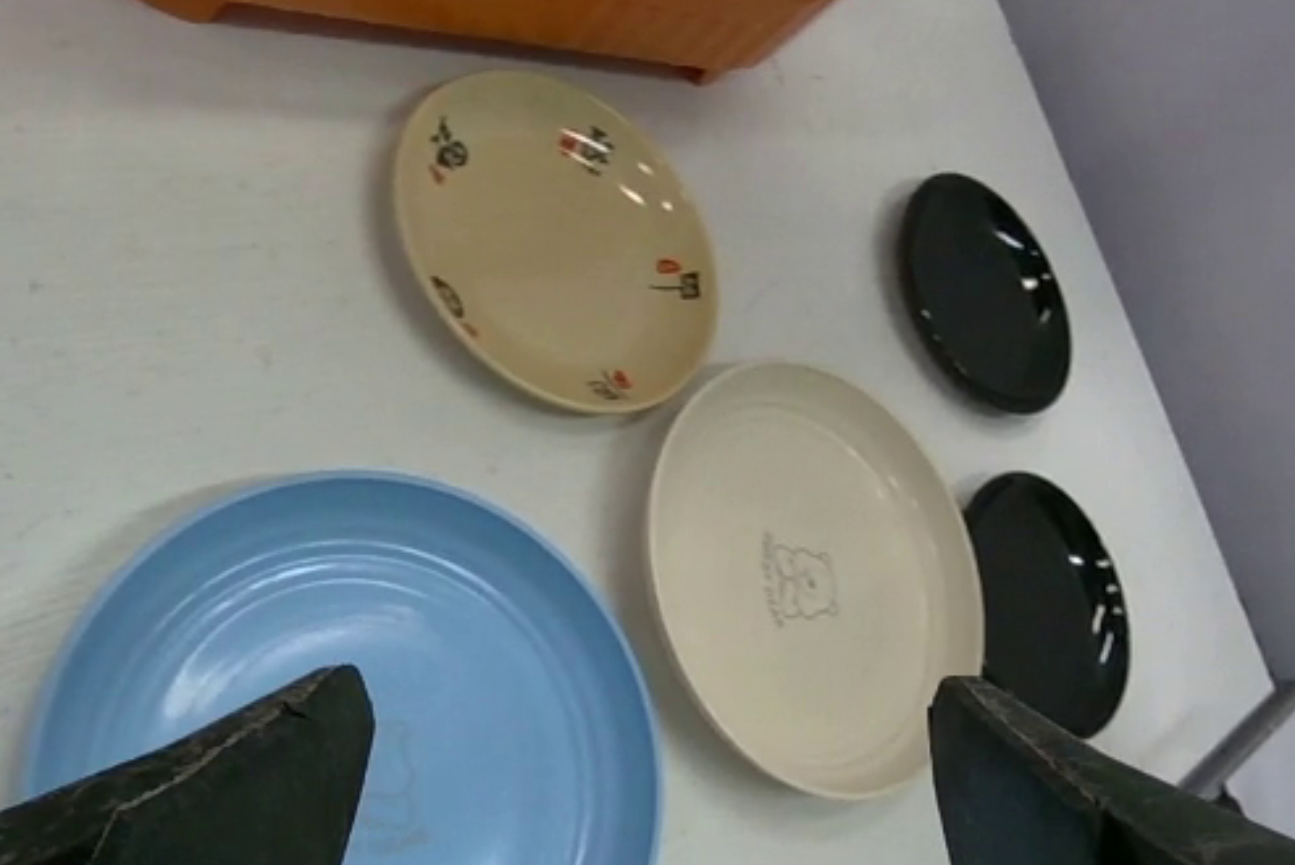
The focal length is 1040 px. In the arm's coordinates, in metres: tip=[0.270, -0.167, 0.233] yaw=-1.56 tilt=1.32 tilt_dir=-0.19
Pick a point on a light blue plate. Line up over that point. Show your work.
Light blue plate: at (439, 729)
Spot straight below the gripper: (237, 836)
Offset right in the image ≈ 0.060 m
Offset up in the image ≈ 0.040 m
Image right, in the arm's axes = (cos(yaw), sin(yaw)) = (cos(-1.56), sin(-1.56)) = (0.011, -1.000)
Image up, in the arm's axes = (-sin(yaw), cos(yaw)) = (1.000, 0.011)
Move = offset right × image right + offset up × image up = 0.060 × (0.011, -1.000) + 0.040 × (1.000, 0.011) = (0.041, -0.060) m
Goal = tip + move = (0.270, -0.167) + (0.041, -0.060) = (0.311, -0.227) m
Distance to move = √(0.041² + (-0.060)²) = 0.073 m
Already lined up (within 0.02 m)? 0.073 ≥ 0.02, so no
